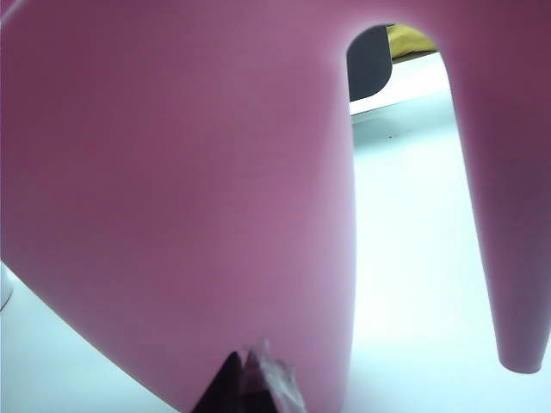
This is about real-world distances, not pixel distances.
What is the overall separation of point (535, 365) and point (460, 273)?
12.3 centimetres

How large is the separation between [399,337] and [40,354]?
270 mm

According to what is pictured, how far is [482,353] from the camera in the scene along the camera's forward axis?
195mm

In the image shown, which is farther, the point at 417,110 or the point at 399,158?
the point at 417,110

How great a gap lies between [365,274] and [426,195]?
10.0 centimetres

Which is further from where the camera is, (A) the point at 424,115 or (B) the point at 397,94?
(B) the point at 397,94

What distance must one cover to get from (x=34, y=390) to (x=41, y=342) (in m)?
0.052

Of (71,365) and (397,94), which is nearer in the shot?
(71,365)

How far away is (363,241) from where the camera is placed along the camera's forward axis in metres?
0.297

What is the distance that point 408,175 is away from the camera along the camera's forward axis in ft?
1.172

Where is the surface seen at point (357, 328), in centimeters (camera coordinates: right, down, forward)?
(4.5, 7.2, 23.1)

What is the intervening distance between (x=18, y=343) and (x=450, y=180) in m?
0.385

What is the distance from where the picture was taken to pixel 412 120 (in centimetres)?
45.8

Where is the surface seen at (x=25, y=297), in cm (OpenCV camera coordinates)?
(-25.1, 9.1, 38.6)

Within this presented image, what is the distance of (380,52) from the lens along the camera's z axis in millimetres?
463

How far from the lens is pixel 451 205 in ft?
0.992

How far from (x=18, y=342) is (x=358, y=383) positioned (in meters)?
0.287

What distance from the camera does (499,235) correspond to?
0.100m

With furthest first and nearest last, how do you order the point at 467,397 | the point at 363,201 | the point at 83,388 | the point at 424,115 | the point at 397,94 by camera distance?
the point at 397,94 > the point at 424,115 > the point at 363,201 > the point at 83,388 > the point at 467,397

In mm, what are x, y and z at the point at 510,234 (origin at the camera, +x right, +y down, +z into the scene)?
(57, 7, 98)

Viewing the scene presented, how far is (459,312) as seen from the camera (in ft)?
0.717

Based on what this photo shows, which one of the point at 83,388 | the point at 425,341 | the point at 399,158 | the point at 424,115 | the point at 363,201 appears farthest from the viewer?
the point at 424,115

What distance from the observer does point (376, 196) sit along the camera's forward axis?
1.129 feet
